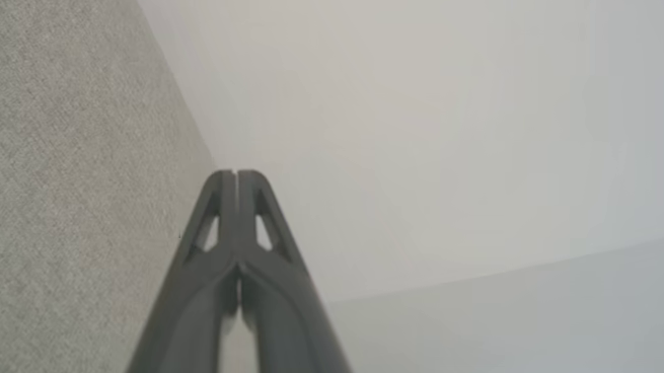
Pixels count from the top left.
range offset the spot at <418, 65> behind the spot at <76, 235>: 36.7 cm
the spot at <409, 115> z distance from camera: 63.9 cm
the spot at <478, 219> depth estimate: 74.9 cm
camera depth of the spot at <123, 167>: 28.3 cm
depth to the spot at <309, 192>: 72.6 cm
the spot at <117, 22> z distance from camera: 31.8 cm
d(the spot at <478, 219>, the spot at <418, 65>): 25.8 cm
